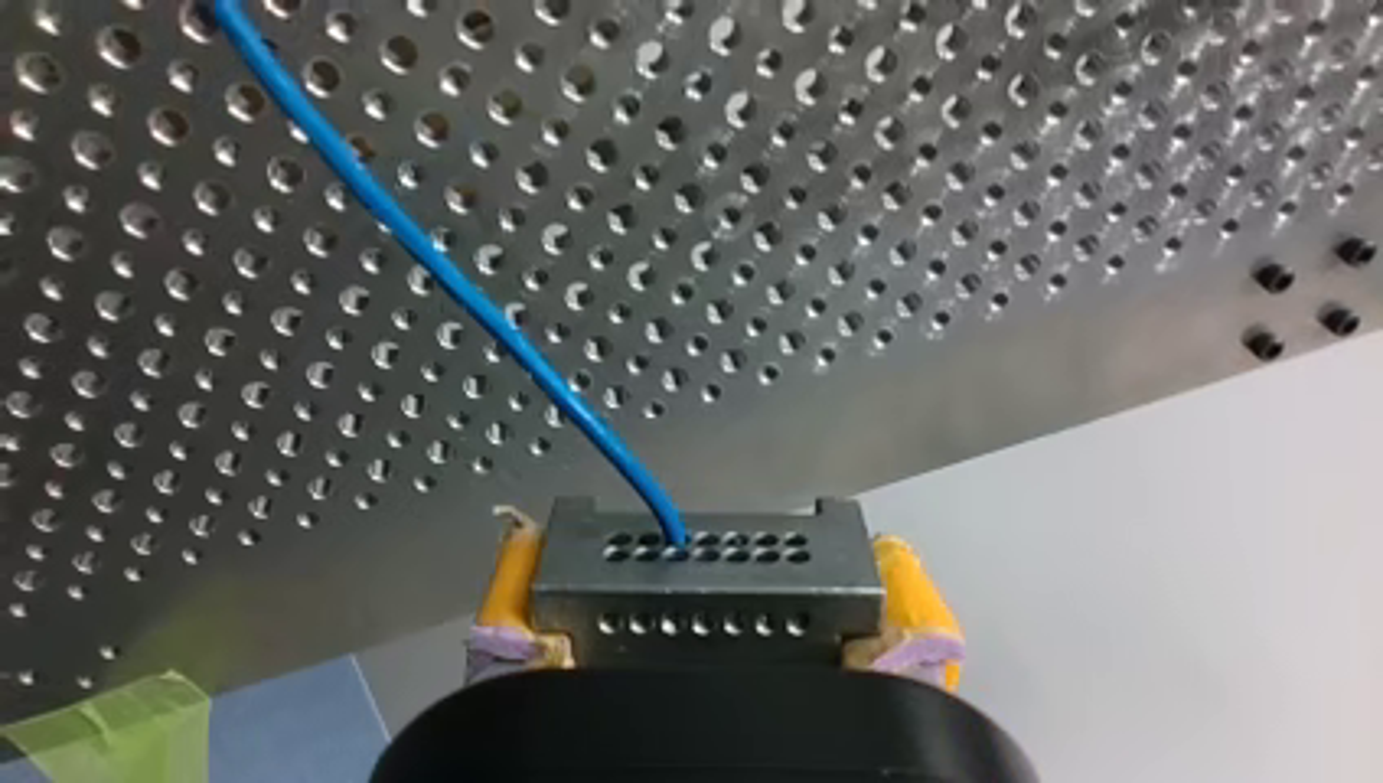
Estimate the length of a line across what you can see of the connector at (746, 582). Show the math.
Physical span ≈ 4.0 cm
Edges: (533, 582), (879, 582)
Span in the image = 879 - 533 = 346 px
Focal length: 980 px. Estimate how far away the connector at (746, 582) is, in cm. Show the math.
Distance from the camera = focal length * physical span / span in the image = 980 * 4.0 / 346 = 11.3 cm
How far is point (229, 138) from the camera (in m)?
0.250
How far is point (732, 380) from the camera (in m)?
0.326
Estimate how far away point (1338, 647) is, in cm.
74.8
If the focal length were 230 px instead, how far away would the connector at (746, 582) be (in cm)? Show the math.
Distance from the camera = focal length * physical span / span in the image = 230 * 4.0 / 346 = 2.7 cm
